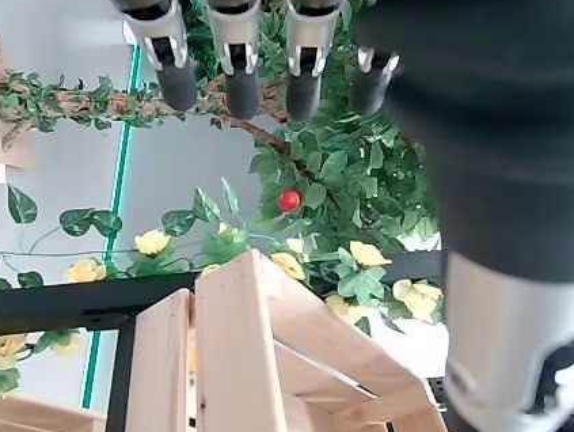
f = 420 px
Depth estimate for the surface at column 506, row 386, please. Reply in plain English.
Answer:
From where the picture was taken, the surface at column 506, row 386 is about 2.9 in away.
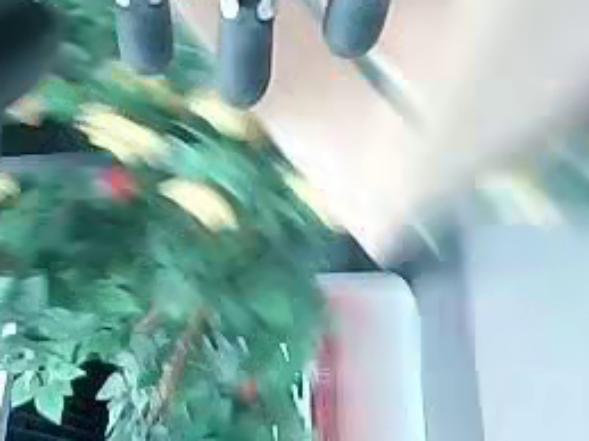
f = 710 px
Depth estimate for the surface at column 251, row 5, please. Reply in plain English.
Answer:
From where the picture was taken, the surface at column 251, row 5 is about 6.7 in away.
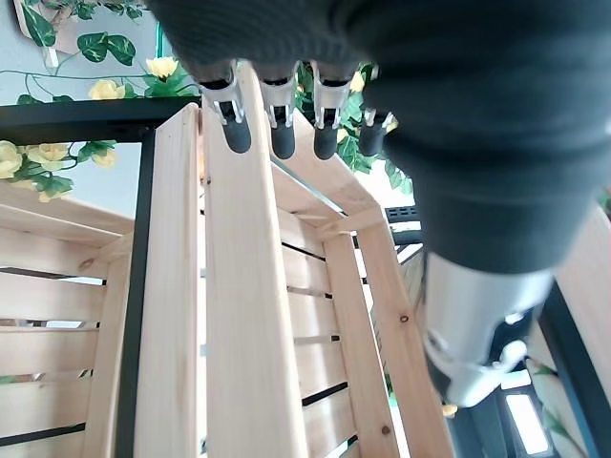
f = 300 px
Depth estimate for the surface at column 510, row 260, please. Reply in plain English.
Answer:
From where the picture was taken, the surface at column 510, row 260 is about 2.3 in away.
